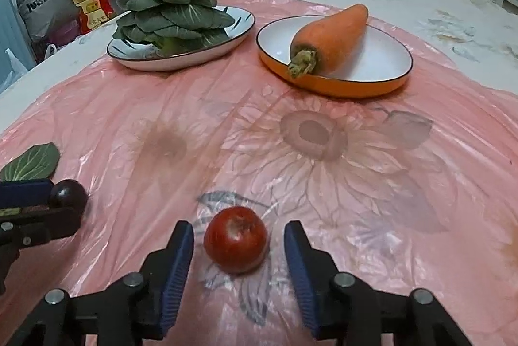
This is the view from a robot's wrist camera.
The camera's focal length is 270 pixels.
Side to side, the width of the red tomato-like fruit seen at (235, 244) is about 3.3 cm.
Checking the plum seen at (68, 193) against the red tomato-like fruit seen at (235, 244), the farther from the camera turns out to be the plum.
